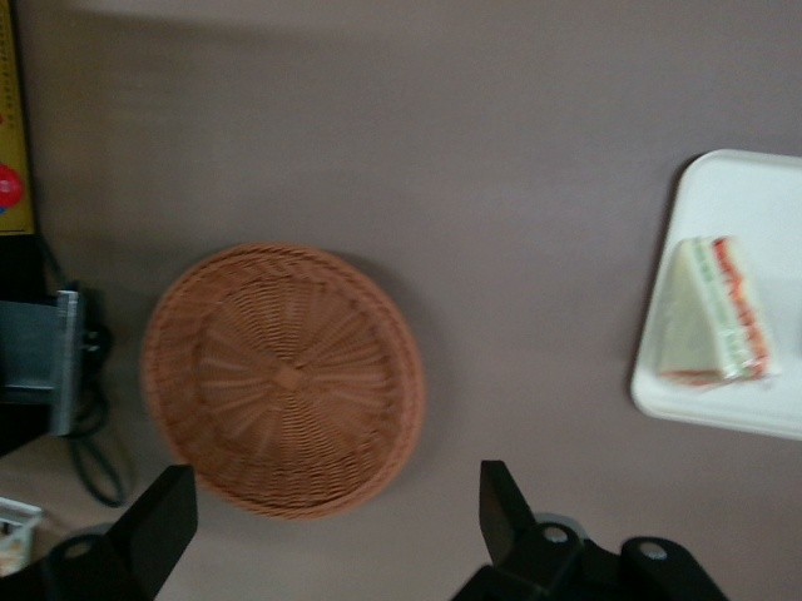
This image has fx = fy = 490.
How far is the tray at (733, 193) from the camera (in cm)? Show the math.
Physical size ≈ 27.5 cm
Edge pixels: (716, 150), (716, 426)
Size in the image = 426 − 150 = 276 px
Depth = focal length × physical size / size in the image = 490 × 27.5 / 276 = 48.8 cm
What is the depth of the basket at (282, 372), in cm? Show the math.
Physical size ≈ 28.8 cm
Edge pixels: (213, 256), (357, 504)
Size in the image = √((357 − 213)² + (504 − 256)²) = 287 px
Depth = focal length × physical size / size in the image = 490 × 28.8 / 287 = 49.2 cm
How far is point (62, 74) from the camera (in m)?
0.501
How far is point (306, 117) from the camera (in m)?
0.485
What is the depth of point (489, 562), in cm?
56.0
